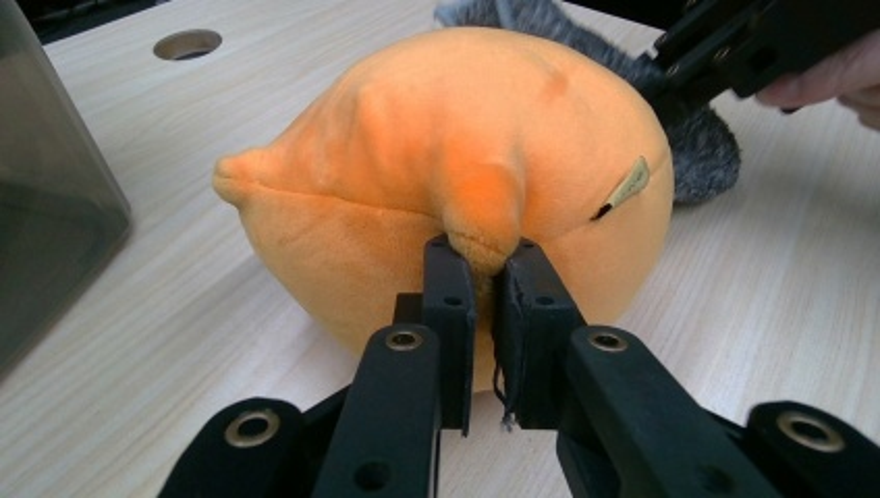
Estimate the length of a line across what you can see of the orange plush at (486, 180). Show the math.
Physical size ≈ 12.2 cm
Edges: (240, 209), (669, 159)
Apparent size = √((669 − 240)² + (209 − 159)²) = 432 px
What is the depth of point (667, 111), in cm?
19.7
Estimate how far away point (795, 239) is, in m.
0.220
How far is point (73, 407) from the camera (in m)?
0.165
